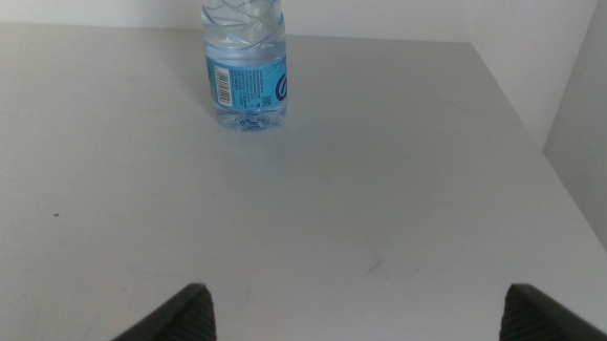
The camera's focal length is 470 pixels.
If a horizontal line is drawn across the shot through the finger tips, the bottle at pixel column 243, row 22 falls above it.
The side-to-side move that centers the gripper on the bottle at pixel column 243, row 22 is 7.7 cm to the left.
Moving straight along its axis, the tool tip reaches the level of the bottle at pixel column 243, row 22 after 28.6 cm.
